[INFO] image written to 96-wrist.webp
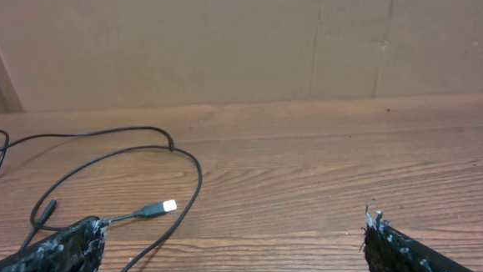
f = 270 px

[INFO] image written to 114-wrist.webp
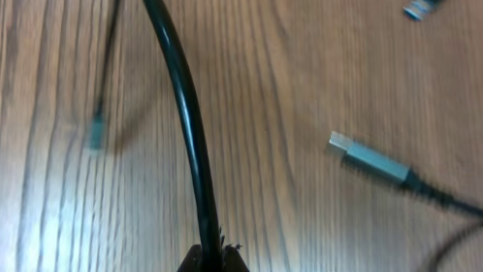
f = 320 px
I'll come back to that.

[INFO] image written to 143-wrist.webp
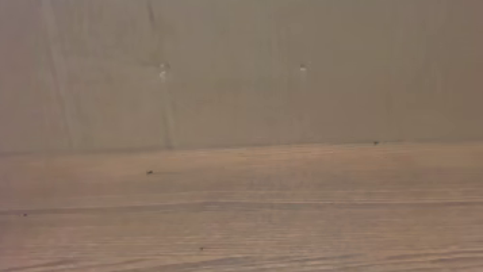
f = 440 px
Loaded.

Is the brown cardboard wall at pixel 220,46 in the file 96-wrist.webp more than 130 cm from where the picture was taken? no
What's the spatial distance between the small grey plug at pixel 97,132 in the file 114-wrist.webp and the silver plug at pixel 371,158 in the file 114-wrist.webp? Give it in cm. It's about 19.8 cm.
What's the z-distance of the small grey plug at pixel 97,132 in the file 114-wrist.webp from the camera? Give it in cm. Maybe 22.7 cm.
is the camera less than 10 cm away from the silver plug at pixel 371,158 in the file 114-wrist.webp no
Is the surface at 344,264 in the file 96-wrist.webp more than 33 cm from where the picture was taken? no
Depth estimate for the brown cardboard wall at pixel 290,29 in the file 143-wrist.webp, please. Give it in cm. It's 58.0 cm away.
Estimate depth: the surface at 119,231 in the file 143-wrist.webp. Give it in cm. The surface at 119,231 in the file 143-wrist.webp sits about 46.4 cm away.
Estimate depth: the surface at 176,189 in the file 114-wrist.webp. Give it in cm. Roughly 22.1 cm.
